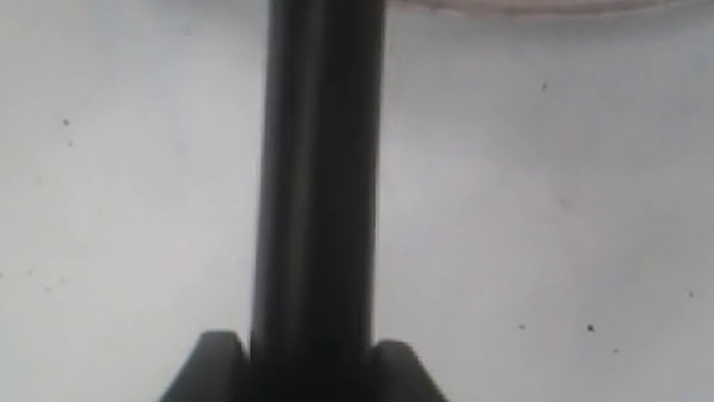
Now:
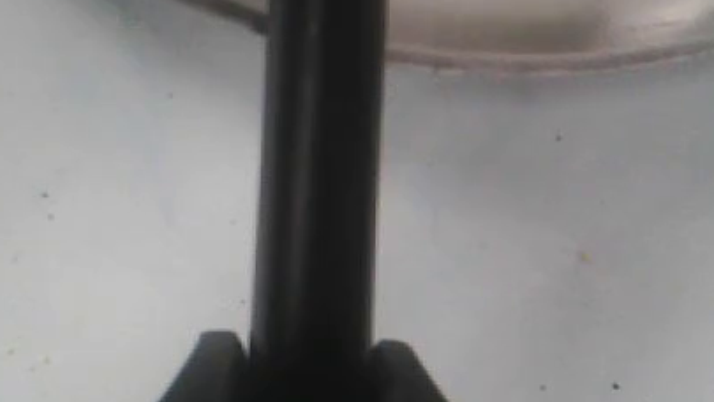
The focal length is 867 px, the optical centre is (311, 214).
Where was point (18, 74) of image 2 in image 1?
[44, 2]
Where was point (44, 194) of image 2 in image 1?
[65, 119]
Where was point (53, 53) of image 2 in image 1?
out of view
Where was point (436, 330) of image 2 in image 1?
[429, 262]
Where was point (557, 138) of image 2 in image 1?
[547, 80]
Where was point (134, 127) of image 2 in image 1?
[152, 57]
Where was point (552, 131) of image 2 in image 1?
[542, 73]
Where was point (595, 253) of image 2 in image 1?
[578, 191]
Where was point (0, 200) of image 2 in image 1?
[23, 122]
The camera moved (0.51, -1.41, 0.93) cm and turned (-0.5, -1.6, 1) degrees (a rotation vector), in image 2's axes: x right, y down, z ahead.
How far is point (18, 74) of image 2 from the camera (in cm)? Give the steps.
Match in image 1: (44, 2)
Lens distortion: small
Without the rotation = (44, 2) rotated by (0.5, 1.6, -1) degrees = (66, 0)
Disparity in y = 0 - 74 = -74 px
Pixels from centre = 0 - 214 = -214 px
Depth = (focal length * move down - pixels from centre * move ahead) / disparity = (867 * (-1.41) - (-214) * 0.93) / (-74) = (-1222.47 - (-199.02)) / (-74) = -1023.45 / (-74) = 13.8 cm
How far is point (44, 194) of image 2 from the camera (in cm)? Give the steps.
Match in image 1: (65, 119)
Lens distortion: small
Without the rotation = (65, 119) rotated by (0.5, 1.6, -1) degrees = (89, 116)
Disparity in y = 116 - 194 = -78 px
Pixels from centre = 116 - 214 = -98 px
Depth = (focal length * move down - pixels from centre * move ahead) / disparity = (867 * (-1.41) - (-98) * 0.93) / (-78) = (-1222.47 - (-91.14)) / (-78) = -1131.33 / (-78) = 14.5 cm
